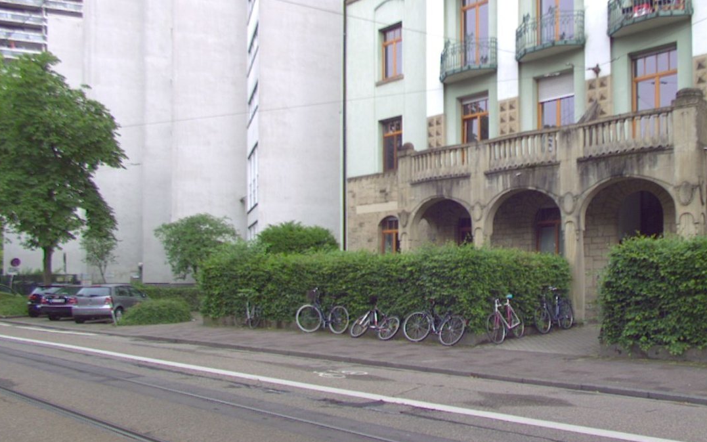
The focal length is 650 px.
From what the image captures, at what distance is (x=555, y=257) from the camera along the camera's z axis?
1602 cm

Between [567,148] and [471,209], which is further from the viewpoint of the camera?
[471,209]

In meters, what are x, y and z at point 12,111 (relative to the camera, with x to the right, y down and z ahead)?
(-17.84, -5.53, 38.52)

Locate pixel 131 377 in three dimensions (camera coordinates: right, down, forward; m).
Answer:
(-3.57, 2.51, 11.25)

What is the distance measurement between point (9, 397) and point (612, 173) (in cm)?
1286

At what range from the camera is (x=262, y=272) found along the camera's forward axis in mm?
19724

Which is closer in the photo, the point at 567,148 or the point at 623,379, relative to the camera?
the point at 623,379

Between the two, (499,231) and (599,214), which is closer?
(599,214)

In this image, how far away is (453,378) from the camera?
10436 millimetres

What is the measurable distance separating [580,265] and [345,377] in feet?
26.1

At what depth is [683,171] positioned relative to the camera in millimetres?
14119

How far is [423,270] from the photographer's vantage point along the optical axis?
48.2 feet

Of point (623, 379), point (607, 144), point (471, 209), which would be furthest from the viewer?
point (471, 209)

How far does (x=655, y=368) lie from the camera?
10.0 meters

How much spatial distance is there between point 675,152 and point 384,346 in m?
7.95

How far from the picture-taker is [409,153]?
21.1m

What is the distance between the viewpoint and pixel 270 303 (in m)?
19.4

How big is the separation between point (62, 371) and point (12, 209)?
2259cm

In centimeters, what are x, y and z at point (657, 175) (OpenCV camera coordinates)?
(711, -107, 1459)

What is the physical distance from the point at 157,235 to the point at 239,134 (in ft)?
25.0

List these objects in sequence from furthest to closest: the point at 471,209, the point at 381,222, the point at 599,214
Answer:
the point at 381,222 → the point at 471,209 → the point at 599,214

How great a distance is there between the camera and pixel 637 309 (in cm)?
1086

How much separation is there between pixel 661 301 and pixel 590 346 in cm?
306
